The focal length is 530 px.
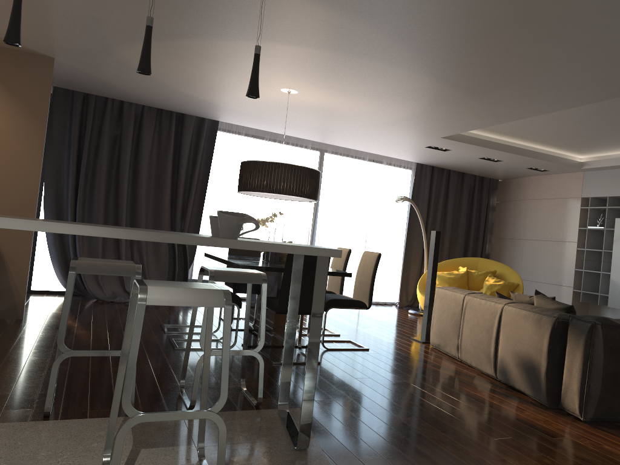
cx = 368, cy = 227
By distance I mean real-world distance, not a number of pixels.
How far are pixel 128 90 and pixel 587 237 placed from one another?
6.62 m

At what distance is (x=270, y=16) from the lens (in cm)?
359

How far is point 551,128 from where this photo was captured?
6542 millimetres

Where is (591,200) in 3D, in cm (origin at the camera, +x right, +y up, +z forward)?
(340, 40, 812)

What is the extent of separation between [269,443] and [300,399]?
30.8 inches

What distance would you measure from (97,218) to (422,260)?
17.1ft

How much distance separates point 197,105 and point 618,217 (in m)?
6.13

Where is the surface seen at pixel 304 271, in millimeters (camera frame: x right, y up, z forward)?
(-528, -364, 4371)

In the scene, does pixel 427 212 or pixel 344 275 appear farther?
pixel 427 212

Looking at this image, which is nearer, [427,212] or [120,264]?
[120,264]

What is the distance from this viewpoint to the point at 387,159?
9372 millimetres

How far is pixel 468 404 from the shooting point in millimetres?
3714

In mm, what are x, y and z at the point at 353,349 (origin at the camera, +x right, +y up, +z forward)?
(-150, -1191, 5179)

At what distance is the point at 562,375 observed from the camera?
382cm

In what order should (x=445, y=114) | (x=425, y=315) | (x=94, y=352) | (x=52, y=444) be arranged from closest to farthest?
(x=52, y=444)
(x=94, y=352)
(x=445, y=114)
(x=425, y=315)

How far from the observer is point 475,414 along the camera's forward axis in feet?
11.5

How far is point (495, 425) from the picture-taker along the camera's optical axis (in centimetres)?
331

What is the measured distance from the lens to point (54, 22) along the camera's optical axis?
4140 mm

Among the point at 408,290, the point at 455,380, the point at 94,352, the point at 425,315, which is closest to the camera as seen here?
the point at 94,352

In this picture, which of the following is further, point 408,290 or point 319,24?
point 408,290

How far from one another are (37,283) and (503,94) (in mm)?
5983

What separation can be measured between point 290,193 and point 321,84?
1.08 meters

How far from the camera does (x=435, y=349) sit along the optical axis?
568cm
